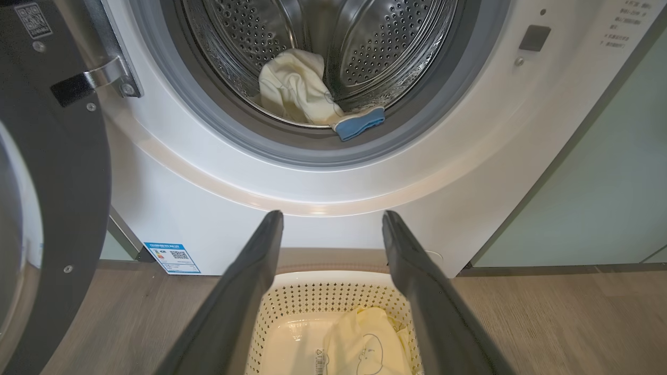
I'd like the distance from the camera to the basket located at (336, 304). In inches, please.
Approximately 19.6 in
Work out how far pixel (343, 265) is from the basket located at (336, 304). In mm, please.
Approximately 120 mm
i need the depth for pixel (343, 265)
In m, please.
Approximately 0.424 m
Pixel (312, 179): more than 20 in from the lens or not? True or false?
False
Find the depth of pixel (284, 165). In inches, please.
Approximately 13.6 in
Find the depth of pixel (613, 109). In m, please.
Approximately 0.264 m
